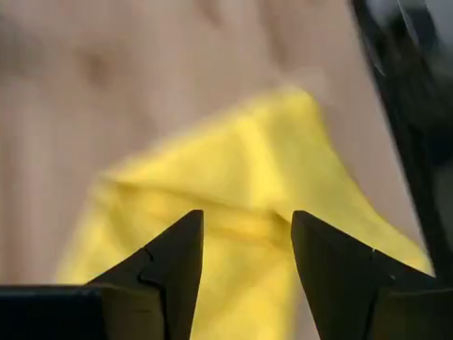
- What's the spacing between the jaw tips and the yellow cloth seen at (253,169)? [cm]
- approximately 13.6 cm
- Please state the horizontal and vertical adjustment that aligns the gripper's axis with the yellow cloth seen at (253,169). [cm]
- right 1.2 cm and down 2.6 cm
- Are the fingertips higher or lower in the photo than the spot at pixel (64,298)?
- higher
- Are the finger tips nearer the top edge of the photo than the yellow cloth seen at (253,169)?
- no
